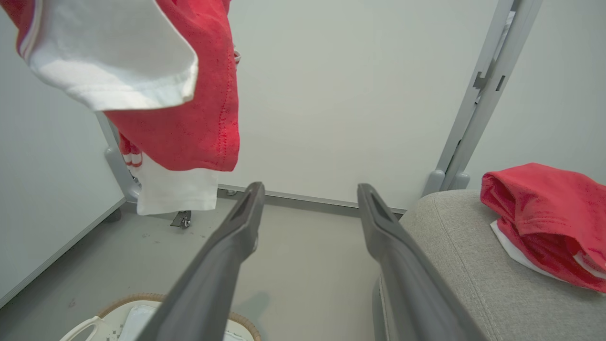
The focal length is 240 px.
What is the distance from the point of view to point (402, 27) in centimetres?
49.7

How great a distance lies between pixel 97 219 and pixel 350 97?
761mm

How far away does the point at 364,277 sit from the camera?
0.61 m

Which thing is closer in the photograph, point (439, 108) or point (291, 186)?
point (439, 108)

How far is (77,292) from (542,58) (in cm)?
119.6

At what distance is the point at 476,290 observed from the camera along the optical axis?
253 mm

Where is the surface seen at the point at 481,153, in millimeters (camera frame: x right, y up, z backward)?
(465, 45, -601)

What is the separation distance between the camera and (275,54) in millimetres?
563

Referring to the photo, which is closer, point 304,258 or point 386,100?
point 386,100

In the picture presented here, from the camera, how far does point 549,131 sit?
545 millimetres

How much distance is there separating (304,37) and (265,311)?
63.4 centimetres

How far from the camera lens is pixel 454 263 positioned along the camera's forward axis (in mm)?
289

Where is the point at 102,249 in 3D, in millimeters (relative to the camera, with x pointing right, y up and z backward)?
(-575, -226, -649)

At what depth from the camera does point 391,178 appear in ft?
2.24

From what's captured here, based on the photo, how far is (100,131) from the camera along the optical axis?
605 millimetres

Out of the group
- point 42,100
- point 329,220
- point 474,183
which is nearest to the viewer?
point 42,100

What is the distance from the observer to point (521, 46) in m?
0.47

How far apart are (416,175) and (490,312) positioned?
0.47 meters

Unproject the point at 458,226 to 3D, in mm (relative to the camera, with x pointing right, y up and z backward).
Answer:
(220, -79, -328)

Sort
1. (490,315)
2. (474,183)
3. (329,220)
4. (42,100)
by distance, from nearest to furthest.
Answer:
(490,315) < (42,100) < (474,183) < (329,220)

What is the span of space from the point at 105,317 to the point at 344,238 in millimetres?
576

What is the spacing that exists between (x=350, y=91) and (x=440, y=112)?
227mm
